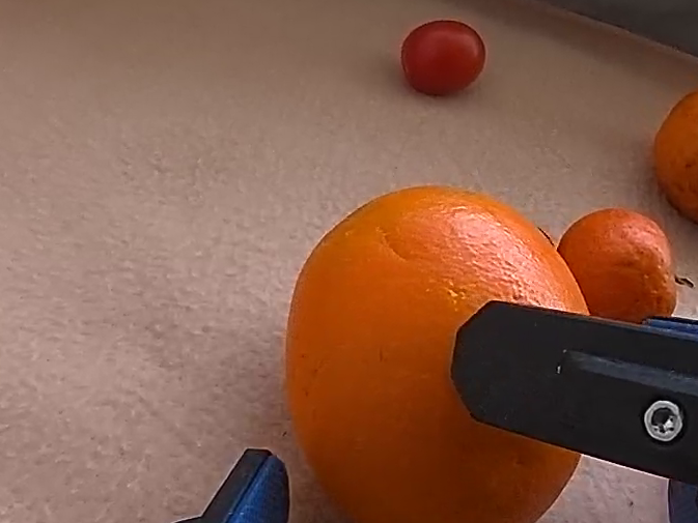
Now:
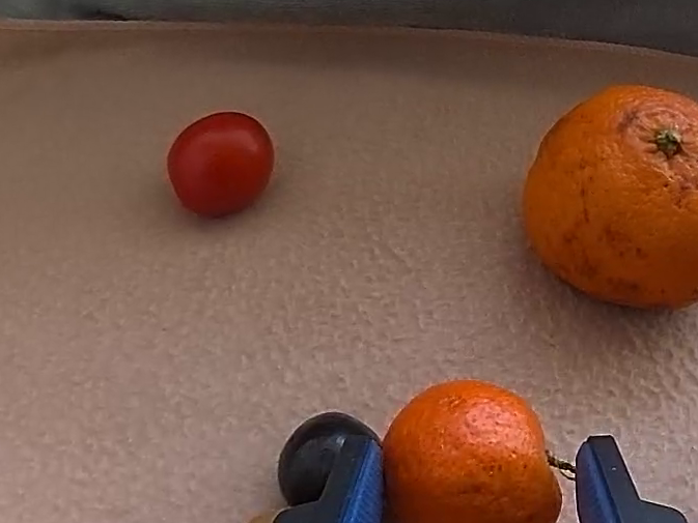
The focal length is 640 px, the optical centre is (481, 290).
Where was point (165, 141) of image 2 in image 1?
[399, 31]
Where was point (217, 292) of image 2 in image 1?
[432, 139]
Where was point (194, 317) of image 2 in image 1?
[415, 149]
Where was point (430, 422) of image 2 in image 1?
[609, 220]
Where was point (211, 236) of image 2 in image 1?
[427, 104]
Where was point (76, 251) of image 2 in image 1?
[320, 84]
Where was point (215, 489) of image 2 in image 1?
hidden
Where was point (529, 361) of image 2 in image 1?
hidden
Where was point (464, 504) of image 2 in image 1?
[626, 271]
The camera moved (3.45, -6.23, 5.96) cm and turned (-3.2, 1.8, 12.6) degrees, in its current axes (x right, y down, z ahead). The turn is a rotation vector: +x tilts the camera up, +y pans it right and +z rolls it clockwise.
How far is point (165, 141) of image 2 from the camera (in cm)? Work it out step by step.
Match in image 1: (399, 31)
Lens distortion: too large to triangulate
Depth by eye ≈ 19.6 cm
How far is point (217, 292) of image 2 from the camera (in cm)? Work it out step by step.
Match in image 1: (432, 139)
Lens distortion: too large to triangulate
Depth by eye ≈ 16.5 cm
